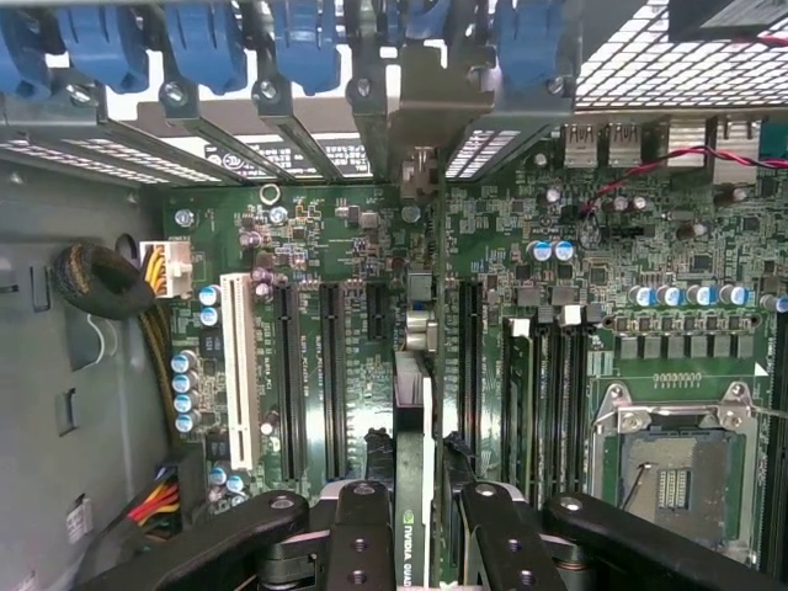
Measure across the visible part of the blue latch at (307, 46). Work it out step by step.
Real size ≈ 1.1 cm
Opposite edges: (276, 49), (335, 44)
Size in the image = √((335 − 276)² + (49 − 44)²) = 59 px
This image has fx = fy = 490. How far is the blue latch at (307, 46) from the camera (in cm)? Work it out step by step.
Depth = focal length × real size ÷ size in the image = 490 × 1.1 ÷ 59 = 9.1 cm
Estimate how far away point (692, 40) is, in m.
0.086
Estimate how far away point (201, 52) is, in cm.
8.9
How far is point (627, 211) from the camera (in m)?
0.206
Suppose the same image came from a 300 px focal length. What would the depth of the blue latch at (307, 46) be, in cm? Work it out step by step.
Depth = focal length × real size ÷ size in the image = 300 × 1.1 ÷ 59 = 5.6 cm
